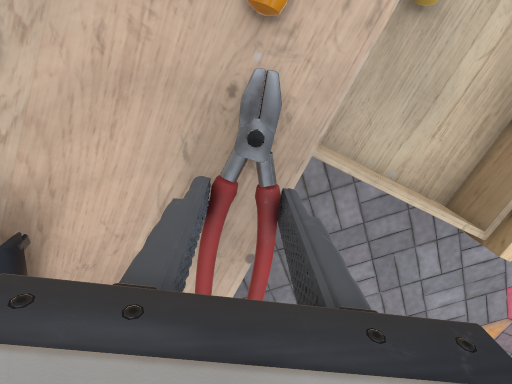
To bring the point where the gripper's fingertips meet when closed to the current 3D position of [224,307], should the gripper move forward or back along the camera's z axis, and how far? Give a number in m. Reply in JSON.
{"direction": "back", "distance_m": 0.135}

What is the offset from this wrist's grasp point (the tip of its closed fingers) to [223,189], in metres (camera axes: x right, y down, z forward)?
(-0.013, -0.006, -0.018)

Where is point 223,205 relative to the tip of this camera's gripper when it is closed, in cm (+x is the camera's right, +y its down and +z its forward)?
(-1.4, 0.4, -1.4)

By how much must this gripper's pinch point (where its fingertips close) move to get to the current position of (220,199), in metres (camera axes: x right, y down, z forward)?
(-0.015, 0.000, -0.016)

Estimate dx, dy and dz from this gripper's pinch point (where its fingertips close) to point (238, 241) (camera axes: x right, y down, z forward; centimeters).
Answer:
(-0.8, 4.0, 5.6)

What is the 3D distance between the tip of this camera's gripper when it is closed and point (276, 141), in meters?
0.057

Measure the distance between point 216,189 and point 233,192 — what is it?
1.1 centimetres

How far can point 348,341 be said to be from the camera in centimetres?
6.9

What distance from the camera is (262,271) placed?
21.5cm

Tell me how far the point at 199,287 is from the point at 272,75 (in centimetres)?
15.6

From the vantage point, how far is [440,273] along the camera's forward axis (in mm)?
1362

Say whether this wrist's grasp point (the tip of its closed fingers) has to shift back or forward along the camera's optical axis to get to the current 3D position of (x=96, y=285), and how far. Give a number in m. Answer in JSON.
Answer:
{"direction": "back", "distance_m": 0.135}

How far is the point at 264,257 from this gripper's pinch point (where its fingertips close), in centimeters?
4.5

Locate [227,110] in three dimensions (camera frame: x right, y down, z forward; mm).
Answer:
(-22, -62, 224)

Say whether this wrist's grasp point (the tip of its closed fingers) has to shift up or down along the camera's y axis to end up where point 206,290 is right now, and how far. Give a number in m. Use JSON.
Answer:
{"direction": "down", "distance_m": 0.070}

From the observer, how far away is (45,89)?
0.214 meters

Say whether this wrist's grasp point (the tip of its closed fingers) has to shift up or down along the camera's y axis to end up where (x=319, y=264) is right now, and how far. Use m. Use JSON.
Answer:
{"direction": "down", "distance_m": 0.025}

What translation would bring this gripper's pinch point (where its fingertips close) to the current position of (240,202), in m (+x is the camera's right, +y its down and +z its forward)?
(-0.005, 0.005, 0.043)

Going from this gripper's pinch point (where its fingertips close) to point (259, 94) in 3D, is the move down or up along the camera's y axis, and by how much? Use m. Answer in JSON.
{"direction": "up", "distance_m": 0.062}
